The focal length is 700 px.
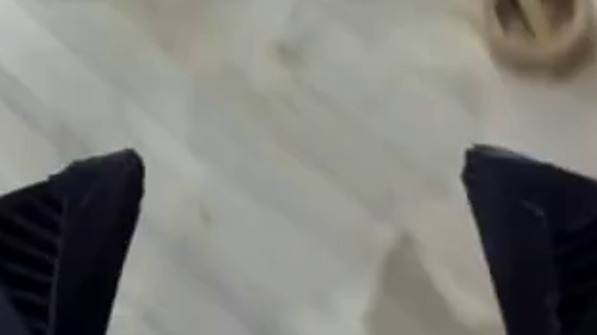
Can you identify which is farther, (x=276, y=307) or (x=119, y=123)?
(x=119, y=123)

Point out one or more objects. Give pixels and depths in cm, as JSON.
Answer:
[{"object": "cup", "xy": [538, 18], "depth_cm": 40.8}]

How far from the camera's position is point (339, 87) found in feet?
1.562

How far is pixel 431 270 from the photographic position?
1.462ft

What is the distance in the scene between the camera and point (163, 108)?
0.512 m

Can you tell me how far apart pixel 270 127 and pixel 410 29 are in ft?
0.382

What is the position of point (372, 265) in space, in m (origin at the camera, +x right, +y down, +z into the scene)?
(0.047, 0.062, 0.457)

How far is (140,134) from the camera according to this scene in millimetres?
515

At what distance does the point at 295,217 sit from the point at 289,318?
66 millimetres

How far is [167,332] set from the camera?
0.492 m

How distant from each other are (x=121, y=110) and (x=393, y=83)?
0.204 metres

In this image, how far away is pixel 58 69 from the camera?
542mm

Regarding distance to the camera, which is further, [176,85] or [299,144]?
[176,85]

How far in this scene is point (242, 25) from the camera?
0.502m

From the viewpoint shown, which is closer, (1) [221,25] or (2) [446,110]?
(2) [446,110]

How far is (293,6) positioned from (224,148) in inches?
4.41

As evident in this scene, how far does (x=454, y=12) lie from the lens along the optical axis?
45.9cm

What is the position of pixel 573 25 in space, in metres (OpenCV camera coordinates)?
(0.153, -0.079, 0.385)
